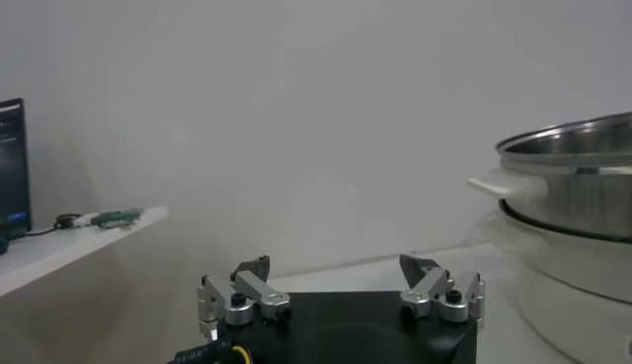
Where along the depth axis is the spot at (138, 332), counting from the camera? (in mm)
752 mm
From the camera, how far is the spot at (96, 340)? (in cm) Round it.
76 cm
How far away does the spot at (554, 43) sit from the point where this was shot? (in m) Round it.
0.58 m
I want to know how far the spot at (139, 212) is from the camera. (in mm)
544 mm
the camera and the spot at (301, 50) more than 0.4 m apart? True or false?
true
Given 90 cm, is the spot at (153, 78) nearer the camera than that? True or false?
true
